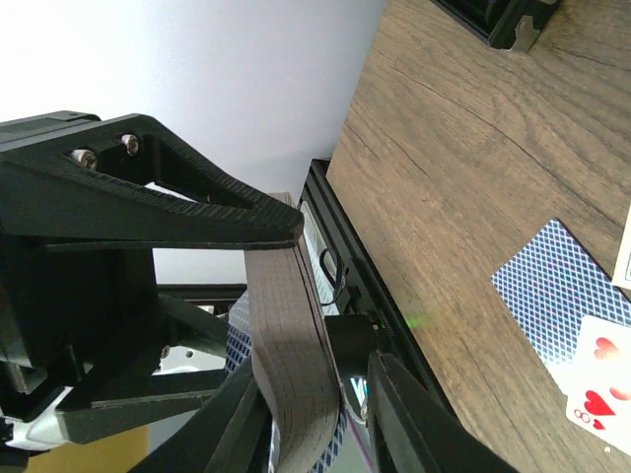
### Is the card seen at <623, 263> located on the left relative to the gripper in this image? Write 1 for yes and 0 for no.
0

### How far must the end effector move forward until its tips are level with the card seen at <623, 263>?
Moving straight along its axis, the tool tip reaches the level of the card seen at <623, 263> after 0.087 meters.

